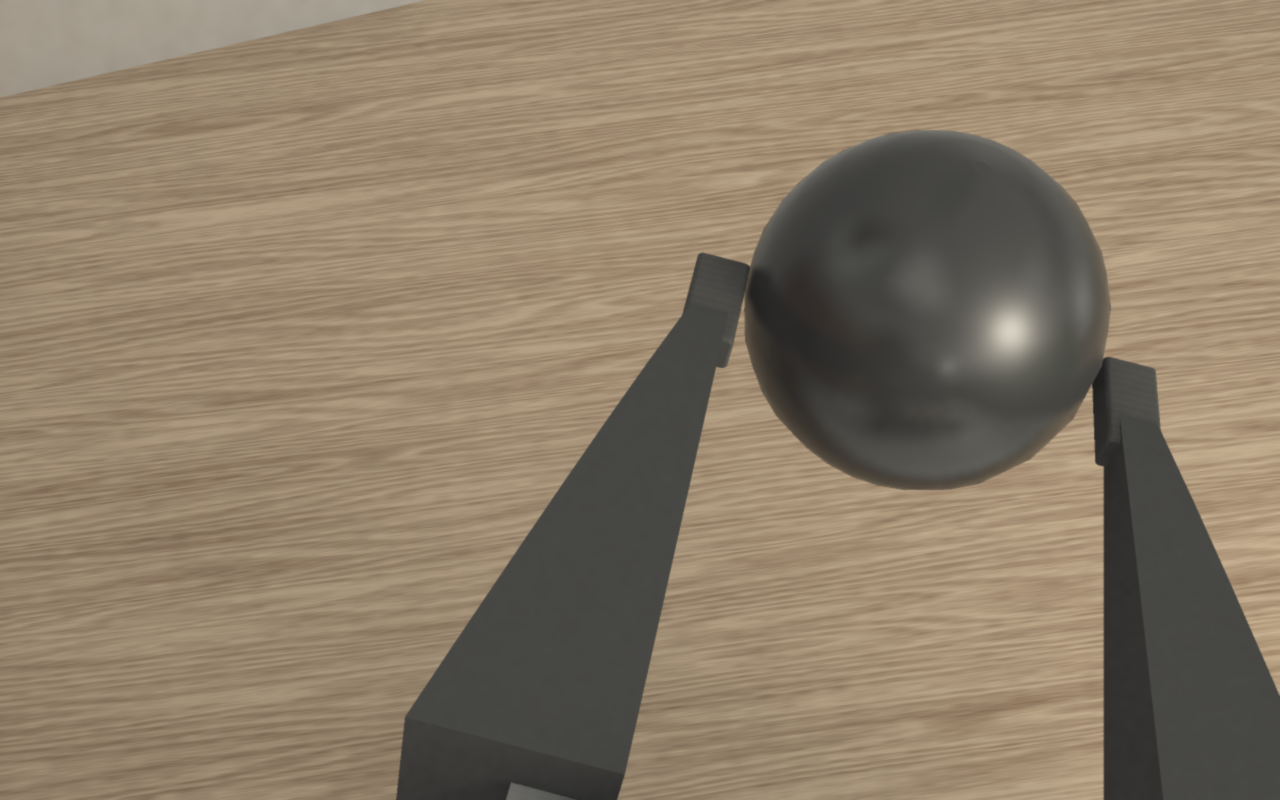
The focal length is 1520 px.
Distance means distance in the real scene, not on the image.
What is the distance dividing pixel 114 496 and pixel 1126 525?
74.77 inches

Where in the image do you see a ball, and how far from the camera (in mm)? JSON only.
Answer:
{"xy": [926, 310], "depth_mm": 250}

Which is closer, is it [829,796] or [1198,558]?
[1198,558]

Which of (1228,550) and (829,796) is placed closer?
(829,796)

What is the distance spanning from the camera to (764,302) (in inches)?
10.61

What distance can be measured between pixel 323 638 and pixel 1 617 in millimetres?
411

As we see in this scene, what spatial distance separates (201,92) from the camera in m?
2.598

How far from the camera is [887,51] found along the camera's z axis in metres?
2.530

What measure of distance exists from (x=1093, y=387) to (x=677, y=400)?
0.084 metres

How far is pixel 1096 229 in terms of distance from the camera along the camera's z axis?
7.191ft

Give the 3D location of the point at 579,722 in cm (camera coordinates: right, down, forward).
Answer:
(-0.8, 4.1, 19.5)

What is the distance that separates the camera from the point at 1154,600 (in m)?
0.232

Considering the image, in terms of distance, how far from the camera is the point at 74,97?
261.6 cm

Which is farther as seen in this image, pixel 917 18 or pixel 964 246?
pixel 917 18

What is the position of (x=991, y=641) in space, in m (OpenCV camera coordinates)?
(0.401, 0.275, 1.731)

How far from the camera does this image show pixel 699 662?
5.712 ft

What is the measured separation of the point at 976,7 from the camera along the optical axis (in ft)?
8.524

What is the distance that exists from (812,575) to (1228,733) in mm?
1612
